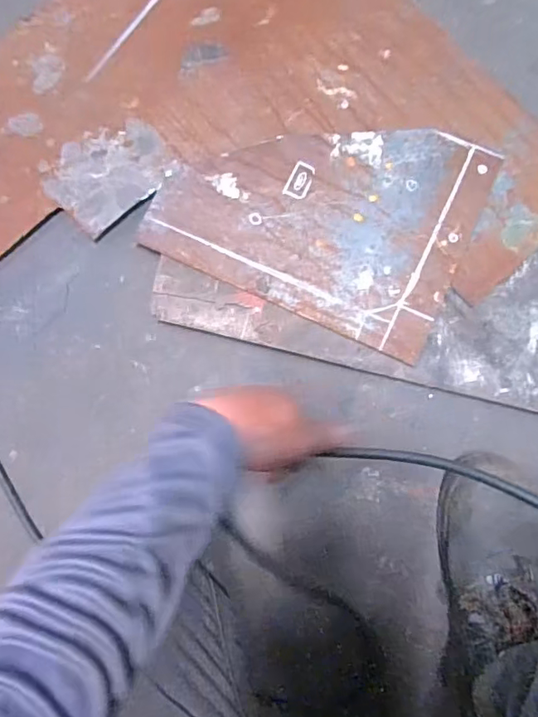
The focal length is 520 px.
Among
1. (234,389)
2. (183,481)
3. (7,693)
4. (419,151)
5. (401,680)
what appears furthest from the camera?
(419,151)

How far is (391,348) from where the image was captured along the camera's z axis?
0.594m

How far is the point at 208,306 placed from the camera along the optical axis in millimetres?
601

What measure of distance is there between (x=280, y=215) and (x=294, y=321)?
0.127 meters

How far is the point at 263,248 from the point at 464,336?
0.833 ft

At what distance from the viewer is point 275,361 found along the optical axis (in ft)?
1.968

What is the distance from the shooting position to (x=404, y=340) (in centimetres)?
59.5

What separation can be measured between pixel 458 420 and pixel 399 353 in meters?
0.100

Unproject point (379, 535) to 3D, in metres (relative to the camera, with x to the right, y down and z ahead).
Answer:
(0.126, 0.202, 0.593)

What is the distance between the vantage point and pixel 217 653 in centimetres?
33.8

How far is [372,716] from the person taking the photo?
0.544 meters

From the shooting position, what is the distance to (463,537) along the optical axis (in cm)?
52.6

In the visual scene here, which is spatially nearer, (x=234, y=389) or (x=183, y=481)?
(x=183, y=481)

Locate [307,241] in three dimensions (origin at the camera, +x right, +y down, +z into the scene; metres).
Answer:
(0.044, -0.136, 0.606)

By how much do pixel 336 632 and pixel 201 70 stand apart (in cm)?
67.3

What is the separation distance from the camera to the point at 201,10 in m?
0.644

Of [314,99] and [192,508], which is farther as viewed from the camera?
[314,99]

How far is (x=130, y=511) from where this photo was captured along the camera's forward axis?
0.953ft

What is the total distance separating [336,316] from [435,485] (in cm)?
22.1

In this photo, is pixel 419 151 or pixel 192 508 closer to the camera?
pixel 192 508

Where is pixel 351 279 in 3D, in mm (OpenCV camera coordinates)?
(96, -91, 599)

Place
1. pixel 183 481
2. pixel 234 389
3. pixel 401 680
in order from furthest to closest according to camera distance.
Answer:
pixel 401 680, pixel 234 389, pixel 183 481

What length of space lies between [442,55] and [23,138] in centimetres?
51.3
